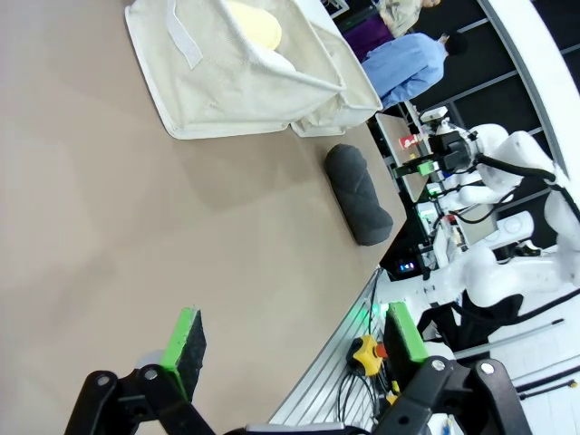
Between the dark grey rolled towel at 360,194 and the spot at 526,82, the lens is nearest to the dark grey rolled towel at 360,194.
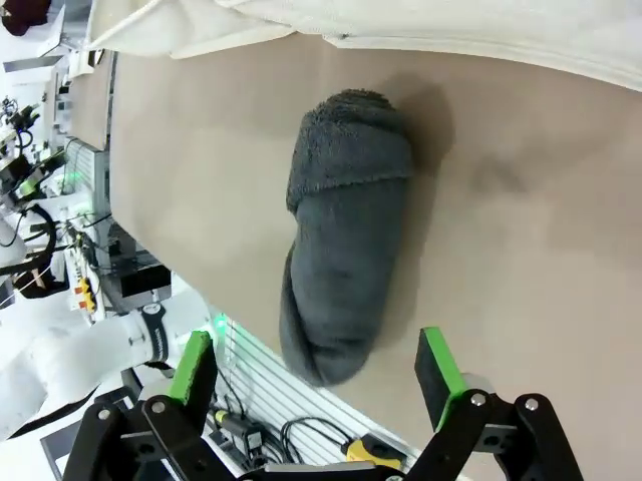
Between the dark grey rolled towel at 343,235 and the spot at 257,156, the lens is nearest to the dark grey rolled towel at 343,235.
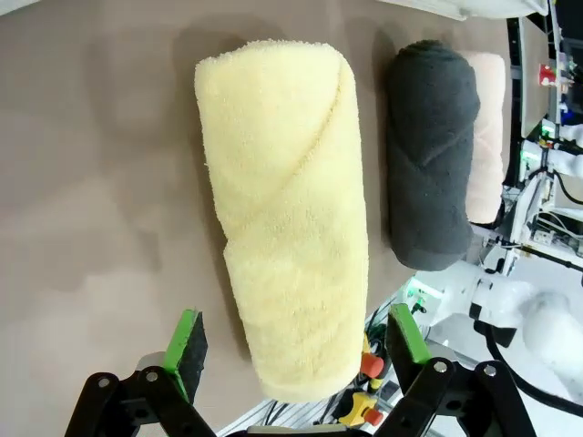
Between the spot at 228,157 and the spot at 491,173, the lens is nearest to the spot at 228,157.
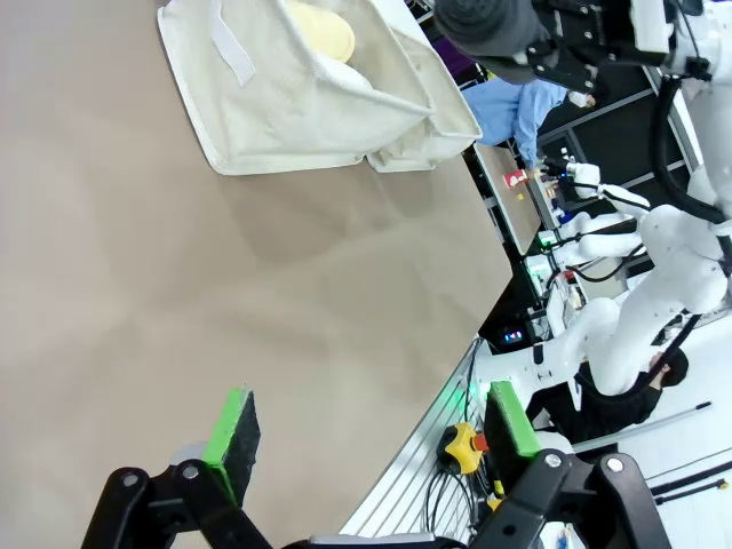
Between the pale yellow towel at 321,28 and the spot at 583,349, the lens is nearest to the pale yellow towel at 321,28.
